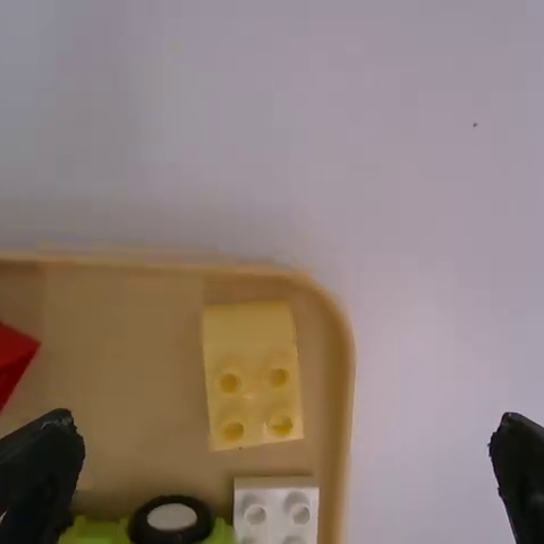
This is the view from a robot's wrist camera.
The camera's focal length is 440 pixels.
From the end effector fingertips to the tan tray at x=338, y=363 it is 8.0 cm.
To line the gripper up with the corner block at x=253, y=380, it needs to move 1.1 cm left.
Moving straight along its axis, the tool tip reaches the level of the corner block at x=253, y=380 after 5.1 cm.
